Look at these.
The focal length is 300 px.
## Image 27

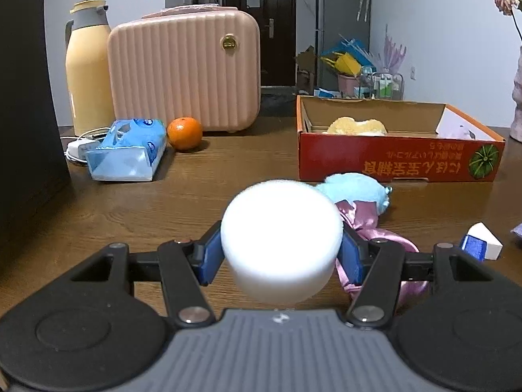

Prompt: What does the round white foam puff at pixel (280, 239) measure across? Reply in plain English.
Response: Side to side, the width of the round white foam puff at pixel (280, 239) is about 5.1cm.

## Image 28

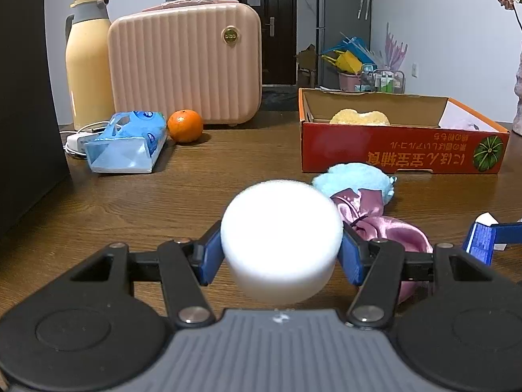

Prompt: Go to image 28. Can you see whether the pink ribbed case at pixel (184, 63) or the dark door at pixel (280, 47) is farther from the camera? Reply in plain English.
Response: Between the pink ribbed case at pixel (184, 63) and the dark door at pixel (280, 47), the more distant from the lens is the dark door.

